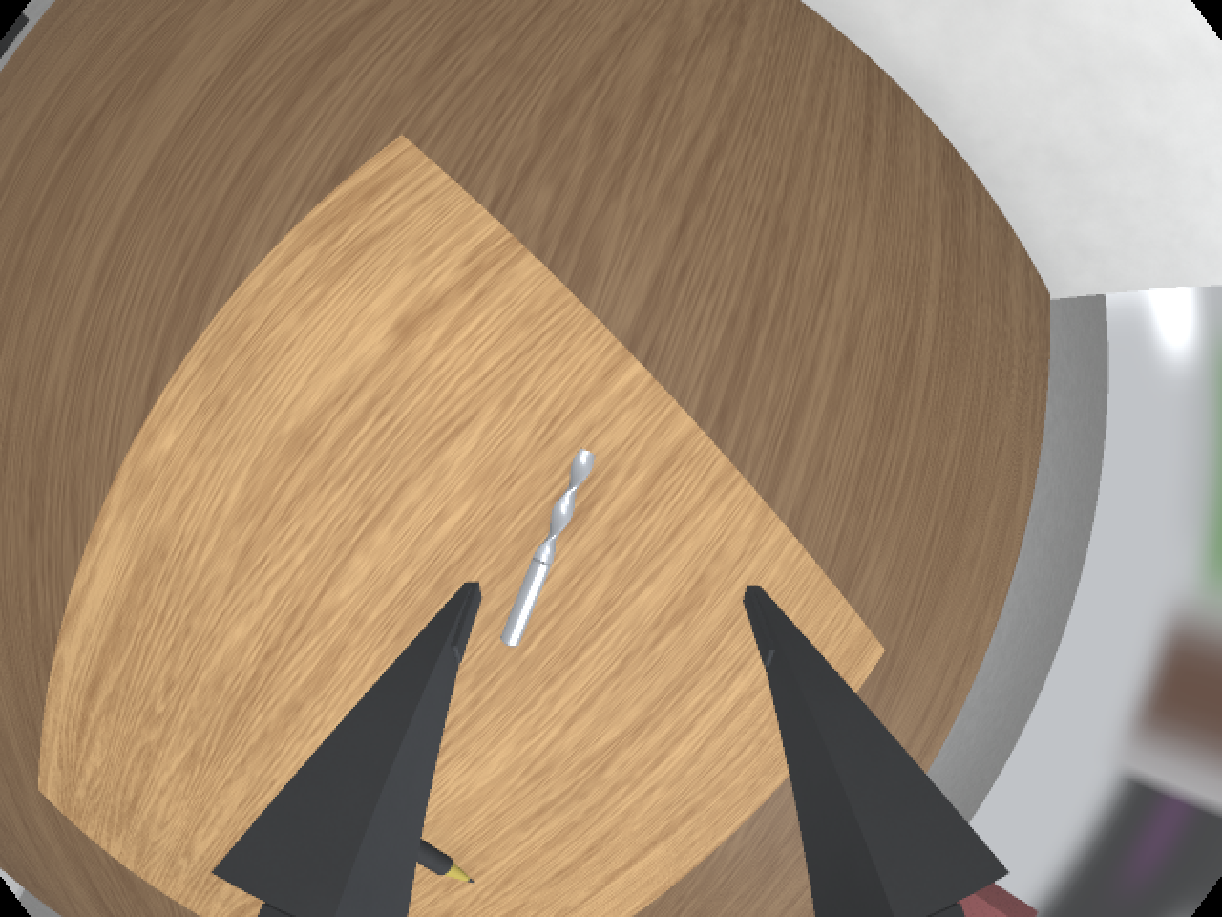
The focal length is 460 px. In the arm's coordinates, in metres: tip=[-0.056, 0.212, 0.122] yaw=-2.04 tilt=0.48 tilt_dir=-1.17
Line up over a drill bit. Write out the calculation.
Drill bit: pixel (545, 553)
Going straight down, the gripper lands at: (570, 549)
Offset right in the image ≈ -0.012 m
Offset up in the image ≈ 0.001 m
Image right, in the arm's axes = (cos(yaw), sin(yaw)) = (cos(-2.04), sin(-2.04)) = (-0.452, -0.892)
Image up, in the arm's axes = (-sin(yaw), cos(yaw)) = (0.892, -0.452)
Move = offset right × image right + offset up × image up = -0.012 × (-0.452, -0.892) + 0.001 × (0.892, -0.452) = (0.006, 0.010) m
New position = tip + move = (-0.056, 0.212) + (0.006, 0.010) = (-0.050, 0.222) m
Length of the move = √(0.006² + 0.010²) = 0.012 m
Lined up to begin with (within 0.02 m)? 0.012 < 0.02, so yes
